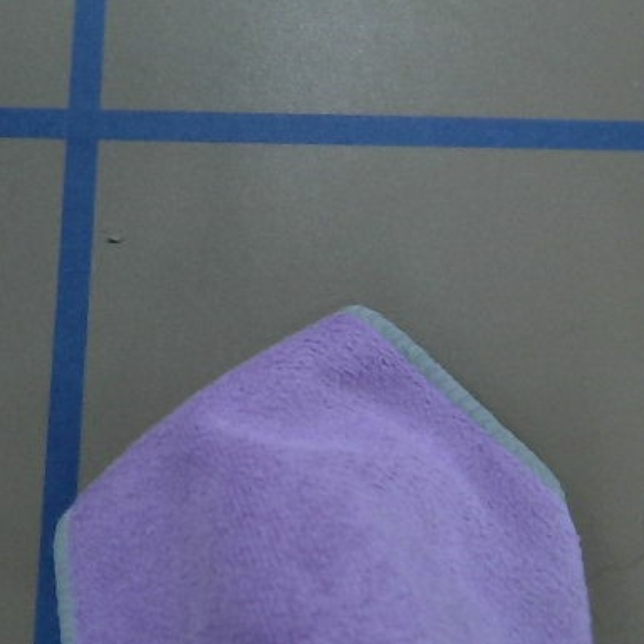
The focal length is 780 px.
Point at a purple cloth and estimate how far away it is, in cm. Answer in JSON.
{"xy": [317, 555], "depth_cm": 16.9}
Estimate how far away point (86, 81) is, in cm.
25.0
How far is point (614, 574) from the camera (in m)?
0.228
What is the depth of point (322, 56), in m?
0.253
